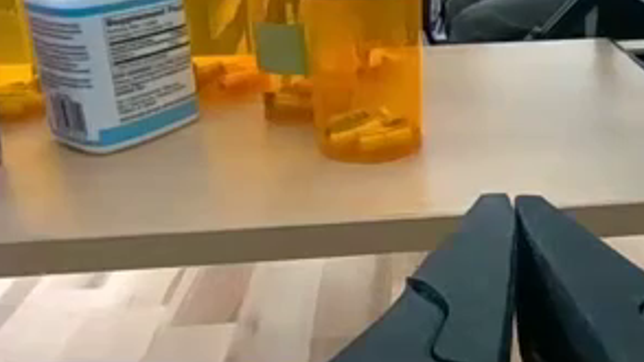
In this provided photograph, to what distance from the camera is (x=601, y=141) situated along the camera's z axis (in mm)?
250

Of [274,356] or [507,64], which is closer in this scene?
[507,64]

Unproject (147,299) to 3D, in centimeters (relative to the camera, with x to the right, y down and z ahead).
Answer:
(-9.9, 6.8, 45.1)

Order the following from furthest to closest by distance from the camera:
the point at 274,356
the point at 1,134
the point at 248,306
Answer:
the point at 248,306, the point at 274,356, the point at 1,134

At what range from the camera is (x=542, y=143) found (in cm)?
25.3

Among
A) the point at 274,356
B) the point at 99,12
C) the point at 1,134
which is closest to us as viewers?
the point at 99,12

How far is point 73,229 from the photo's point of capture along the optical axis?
0.23 m

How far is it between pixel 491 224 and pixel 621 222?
0.14 m

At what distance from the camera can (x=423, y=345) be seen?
63 mm

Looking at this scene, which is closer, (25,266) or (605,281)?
(605,281)

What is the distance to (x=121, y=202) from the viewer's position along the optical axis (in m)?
0.24

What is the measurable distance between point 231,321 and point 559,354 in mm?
360

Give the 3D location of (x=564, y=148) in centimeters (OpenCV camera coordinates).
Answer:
(8.8, -1.1, 24.7)

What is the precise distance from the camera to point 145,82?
11.12 inches

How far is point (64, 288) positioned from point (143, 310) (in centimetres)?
6.2

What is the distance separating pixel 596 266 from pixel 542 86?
9.81 inches

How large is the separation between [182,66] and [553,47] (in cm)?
19.6

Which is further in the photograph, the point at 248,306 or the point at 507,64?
the point at 248,306

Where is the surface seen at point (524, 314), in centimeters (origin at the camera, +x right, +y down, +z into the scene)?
(2.5, 1.7, 8.8)

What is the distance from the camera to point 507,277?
0.246ft

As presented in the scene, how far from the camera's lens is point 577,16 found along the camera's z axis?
68.7 cm

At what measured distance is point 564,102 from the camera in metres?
0.29

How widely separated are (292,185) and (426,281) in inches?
6.68
